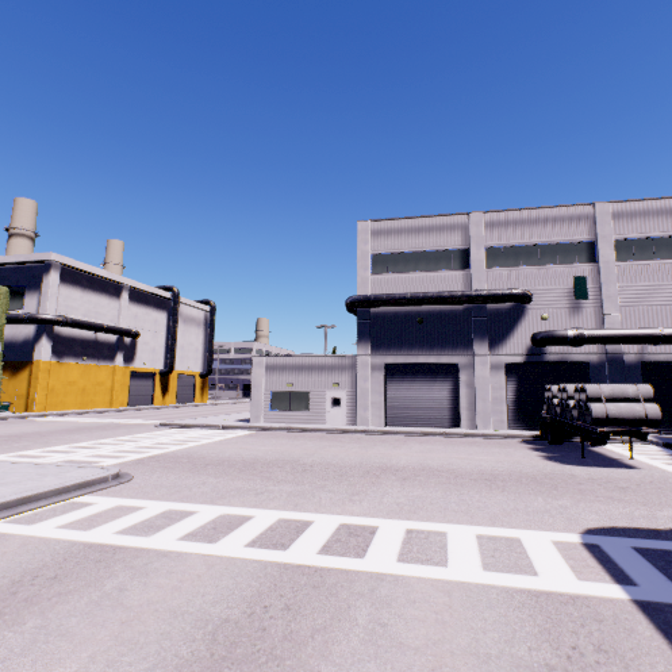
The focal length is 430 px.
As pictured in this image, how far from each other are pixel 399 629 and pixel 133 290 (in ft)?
190

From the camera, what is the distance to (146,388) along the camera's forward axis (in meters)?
58.6

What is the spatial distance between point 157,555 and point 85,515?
3397mm

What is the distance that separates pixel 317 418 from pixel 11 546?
77.8ft

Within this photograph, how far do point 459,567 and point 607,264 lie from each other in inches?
1060

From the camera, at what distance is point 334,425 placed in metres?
30.9

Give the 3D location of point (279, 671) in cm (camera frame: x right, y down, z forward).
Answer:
(-58, 346, 459)

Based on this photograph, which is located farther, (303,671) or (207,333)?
(207,333)

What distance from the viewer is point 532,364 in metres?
28.5

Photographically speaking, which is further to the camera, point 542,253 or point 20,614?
point 542,253

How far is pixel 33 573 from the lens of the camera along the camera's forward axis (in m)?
6.92

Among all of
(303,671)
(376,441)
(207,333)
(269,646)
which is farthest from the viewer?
(207,333)

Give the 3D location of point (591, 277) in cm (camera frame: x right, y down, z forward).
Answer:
(1672, -380, 2785)

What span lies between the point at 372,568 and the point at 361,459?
1097cm

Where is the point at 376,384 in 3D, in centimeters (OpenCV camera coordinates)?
(289, 341, 3049)

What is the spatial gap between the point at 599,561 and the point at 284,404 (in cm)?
2601

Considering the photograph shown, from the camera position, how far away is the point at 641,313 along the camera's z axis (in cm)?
2691

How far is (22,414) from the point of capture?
130 ft

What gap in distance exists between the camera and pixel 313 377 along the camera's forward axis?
31.7 meters

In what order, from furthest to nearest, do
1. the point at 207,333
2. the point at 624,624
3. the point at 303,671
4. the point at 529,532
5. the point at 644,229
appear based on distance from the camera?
1. the point at 207,333
2. the point at 644,229
3. the point at 529,532
4. the point at 624,624
5. the point at 303,671

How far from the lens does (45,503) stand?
10.7 meters

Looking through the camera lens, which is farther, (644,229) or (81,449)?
(644,229)

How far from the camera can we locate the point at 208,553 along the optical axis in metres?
7.76
